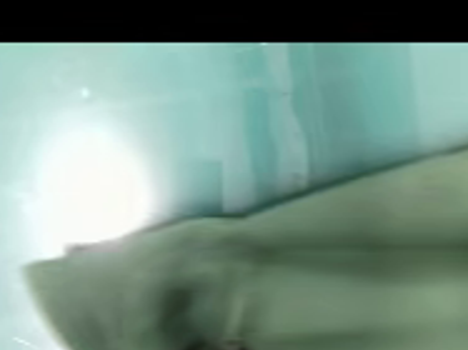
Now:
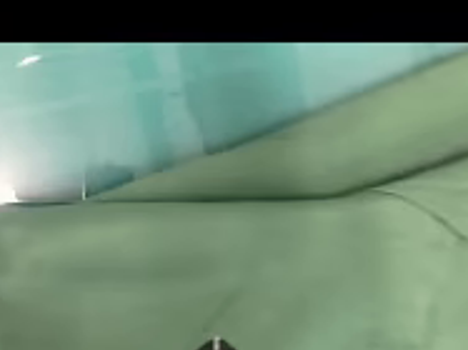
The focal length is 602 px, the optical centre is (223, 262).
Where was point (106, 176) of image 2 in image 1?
[340, 171]
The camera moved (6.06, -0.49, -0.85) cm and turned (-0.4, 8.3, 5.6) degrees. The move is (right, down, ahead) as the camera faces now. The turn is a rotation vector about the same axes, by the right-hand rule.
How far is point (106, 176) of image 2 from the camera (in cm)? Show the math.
Match in image 1: (340, 171)
Lens distortion: small
Without the rotation = (340, 171) rotated by (0.4, -8.3, -5.6) degrees = (242, 162)
Shift in x = 242 − 106 = 136 px
Pixels from centre = 242 − 223 = 19 px
Depth = (focal length × move right − pixels from centre × move ahead) / shift = (602 × 6.06 − 19 × (-0.85)) / 136 = (3648.12 − (-16.15)) / 136 = 3664.27 / 136 = 26.9 cm
